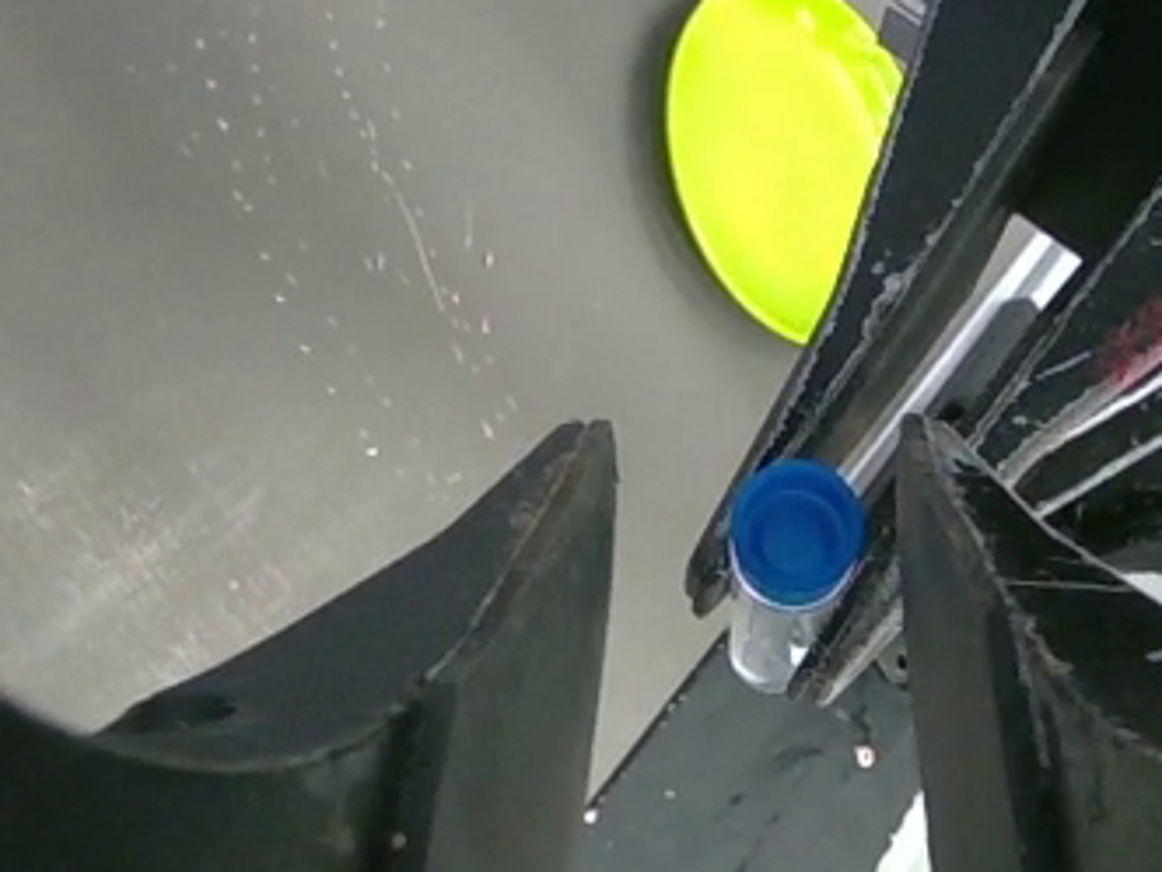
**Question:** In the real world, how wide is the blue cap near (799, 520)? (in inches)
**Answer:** Roughly 0.5 in

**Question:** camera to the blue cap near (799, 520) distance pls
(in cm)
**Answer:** Roughly 13.3 cm

